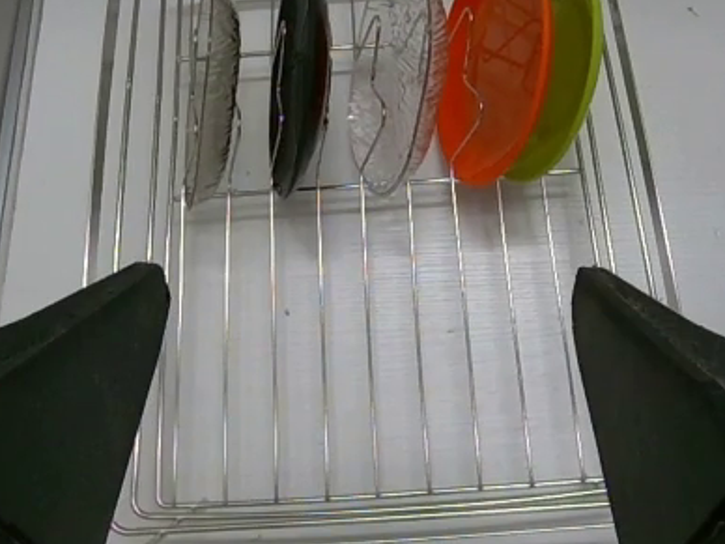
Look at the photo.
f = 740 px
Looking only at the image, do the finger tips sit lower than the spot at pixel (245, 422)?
No.
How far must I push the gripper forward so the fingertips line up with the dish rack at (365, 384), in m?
~0.124 meters.
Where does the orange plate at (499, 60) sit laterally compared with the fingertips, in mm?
69 millimeters right.
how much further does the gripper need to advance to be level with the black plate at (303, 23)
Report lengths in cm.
~26.7 centimeters.
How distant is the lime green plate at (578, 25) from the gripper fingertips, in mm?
~293 millimeters.
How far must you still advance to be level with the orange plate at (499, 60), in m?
~0.266 meters.
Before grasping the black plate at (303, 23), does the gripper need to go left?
Yes.
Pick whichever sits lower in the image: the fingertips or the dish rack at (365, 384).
The dish rack at (365, 384).
